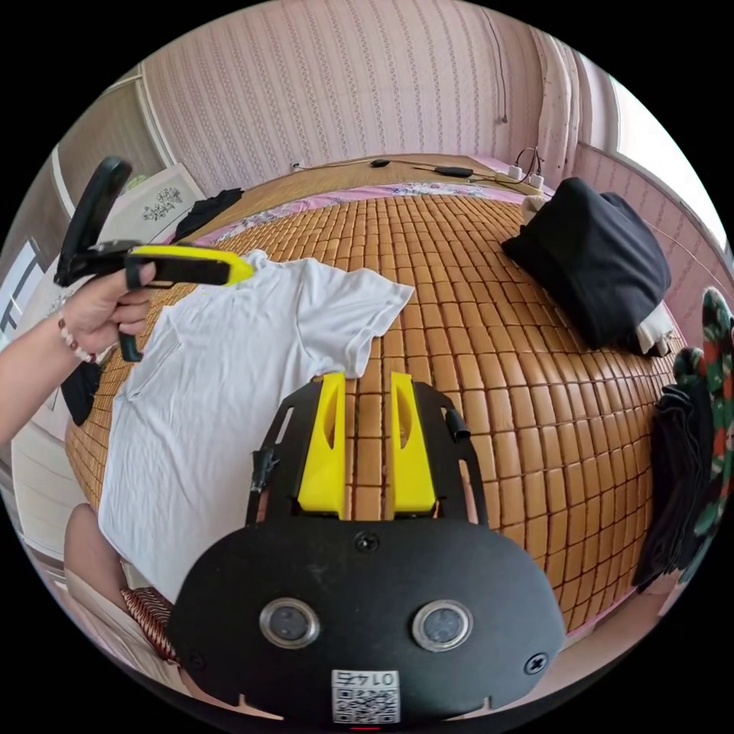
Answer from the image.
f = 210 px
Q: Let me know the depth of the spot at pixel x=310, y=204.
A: The range from the camera to the spot at pixel x=310, y=204 is 21 in.
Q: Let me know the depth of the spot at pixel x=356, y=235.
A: The range from the camera to the spot at pixel x=356, y=235 is 14 in.
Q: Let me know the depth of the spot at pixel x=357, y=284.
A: The range from the camera to the spot at pixel x=357, y=284 is 11 in.
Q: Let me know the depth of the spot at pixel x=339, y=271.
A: The range from the camera to the spot at pixel x=339, y=271 is 12 in.
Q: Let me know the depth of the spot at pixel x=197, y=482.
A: The range from the camera to the spot at pixel x=197, y=482 is 7 in.
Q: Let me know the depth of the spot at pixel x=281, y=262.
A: The range from the camera to the spot at pixel x=281, y=262 is 13 in.
